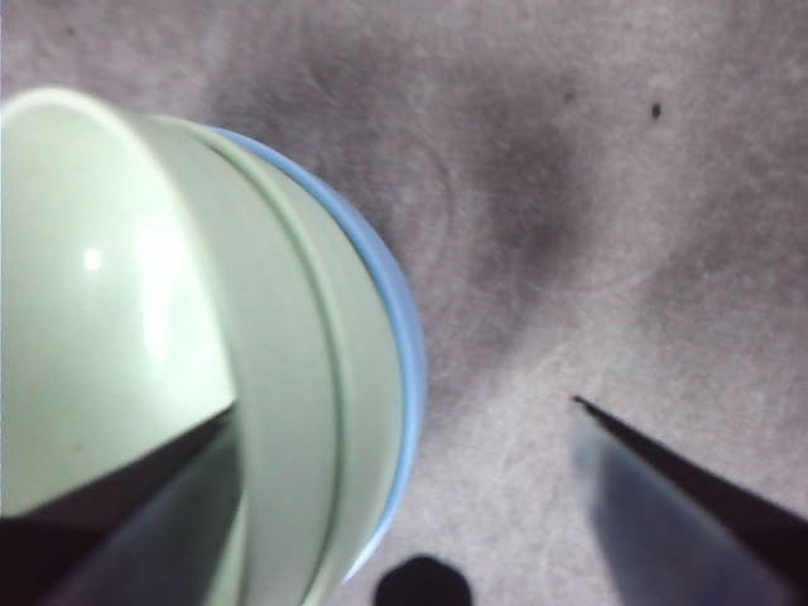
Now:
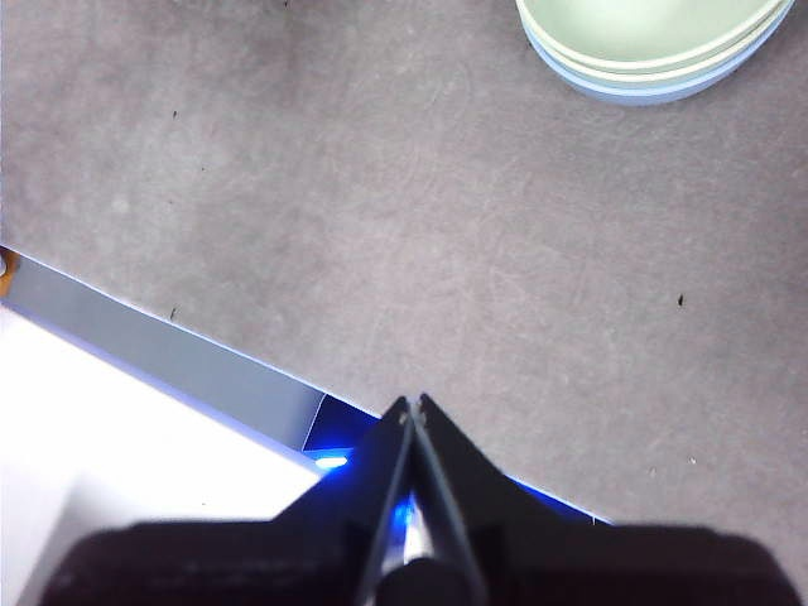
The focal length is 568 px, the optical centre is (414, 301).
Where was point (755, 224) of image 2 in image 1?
out of view
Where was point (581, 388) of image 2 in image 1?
out of view
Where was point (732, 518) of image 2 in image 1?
out of view
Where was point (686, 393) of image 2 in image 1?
out of view
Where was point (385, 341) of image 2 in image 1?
out of view
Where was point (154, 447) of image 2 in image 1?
out of view
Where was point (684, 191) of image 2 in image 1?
out of view
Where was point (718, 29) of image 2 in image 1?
out of view
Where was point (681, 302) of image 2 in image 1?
out of view
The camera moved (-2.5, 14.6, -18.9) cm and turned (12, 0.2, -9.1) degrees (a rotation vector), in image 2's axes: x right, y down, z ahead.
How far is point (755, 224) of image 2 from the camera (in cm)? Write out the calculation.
In image 1: out of view, so can't triangulate
Depth ≈ 30.8 cm
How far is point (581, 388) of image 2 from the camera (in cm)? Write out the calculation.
In image 1: out of view, so can't triangulate
Depth ≈ 32.8 cm
